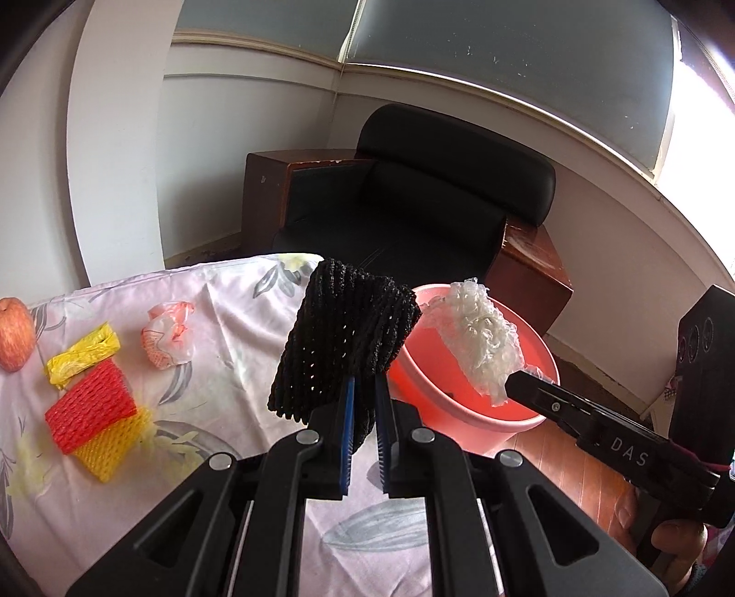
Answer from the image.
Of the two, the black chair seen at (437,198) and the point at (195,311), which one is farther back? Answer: The black chair seen at (437,198).
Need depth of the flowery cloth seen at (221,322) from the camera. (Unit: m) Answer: 0.279 m.
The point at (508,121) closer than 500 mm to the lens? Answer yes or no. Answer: No.
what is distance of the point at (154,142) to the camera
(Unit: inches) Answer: 19.3 in.
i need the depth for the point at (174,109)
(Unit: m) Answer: 0.613 m.
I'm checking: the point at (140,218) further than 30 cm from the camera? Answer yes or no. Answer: Yes.
